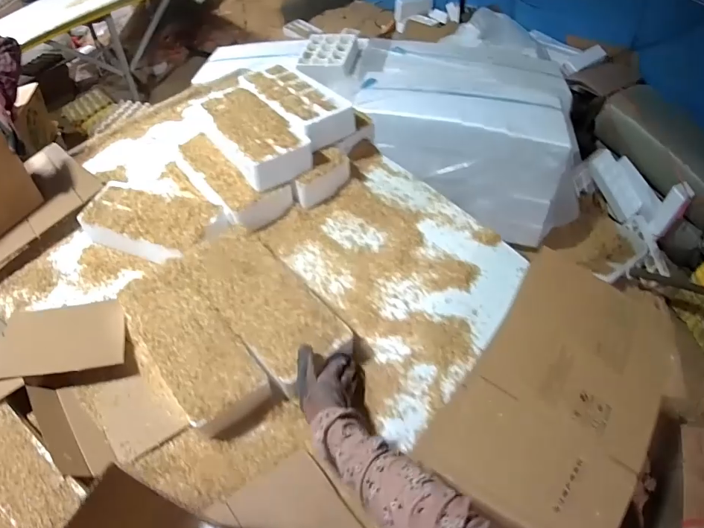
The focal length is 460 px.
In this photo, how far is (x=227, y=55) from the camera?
1784 millimetres

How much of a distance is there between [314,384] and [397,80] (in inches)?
48.13

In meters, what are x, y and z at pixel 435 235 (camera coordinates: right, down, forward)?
(0.163, -0.055, 0.876)

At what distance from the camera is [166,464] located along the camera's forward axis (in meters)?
0.582

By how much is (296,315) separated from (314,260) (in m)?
0.184

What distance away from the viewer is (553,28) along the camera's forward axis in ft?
8.121

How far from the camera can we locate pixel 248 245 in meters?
0.755

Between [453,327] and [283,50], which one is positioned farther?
[283,50]

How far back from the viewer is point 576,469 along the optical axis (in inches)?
20.79

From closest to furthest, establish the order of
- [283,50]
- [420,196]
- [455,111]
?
1. [420,196]
2. [455,111]
3. [283,50]

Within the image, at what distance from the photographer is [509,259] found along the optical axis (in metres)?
0.846

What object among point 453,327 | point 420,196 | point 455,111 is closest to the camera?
point 453,327

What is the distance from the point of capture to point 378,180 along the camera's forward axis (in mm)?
967

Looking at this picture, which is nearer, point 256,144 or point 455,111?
point 256,144

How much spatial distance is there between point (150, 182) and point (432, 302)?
66.8cm

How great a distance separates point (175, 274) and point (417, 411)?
44.0 cm

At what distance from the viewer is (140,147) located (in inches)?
41.64

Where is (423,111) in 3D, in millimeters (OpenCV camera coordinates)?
(229, -453, 1324)

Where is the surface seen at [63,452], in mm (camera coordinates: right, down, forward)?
(-401, 275, 520)

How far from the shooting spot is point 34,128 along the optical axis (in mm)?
1585

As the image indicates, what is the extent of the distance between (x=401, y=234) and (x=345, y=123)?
253mm

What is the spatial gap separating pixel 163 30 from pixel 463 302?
370.6 cm

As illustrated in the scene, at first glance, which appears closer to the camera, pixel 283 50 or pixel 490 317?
pixel 490 317
